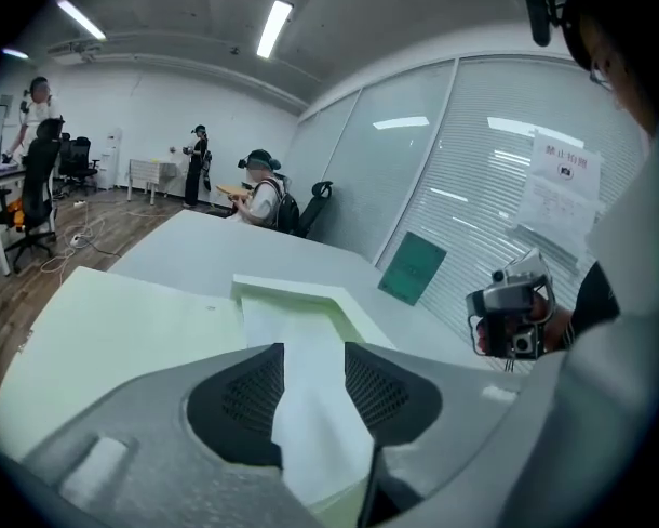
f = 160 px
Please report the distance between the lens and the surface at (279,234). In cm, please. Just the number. 76.4
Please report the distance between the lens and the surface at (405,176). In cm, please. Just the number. 89.0
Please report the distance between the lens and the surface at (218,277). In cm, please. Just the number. 31.0
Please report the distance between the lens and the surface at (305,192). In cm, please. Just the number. 203.7
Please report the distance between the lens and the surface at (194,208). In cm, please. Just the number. 252.9
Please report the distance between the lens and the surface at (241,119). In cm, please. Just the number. 252.6
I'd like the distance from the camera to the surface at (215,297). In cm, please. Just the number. 25.7
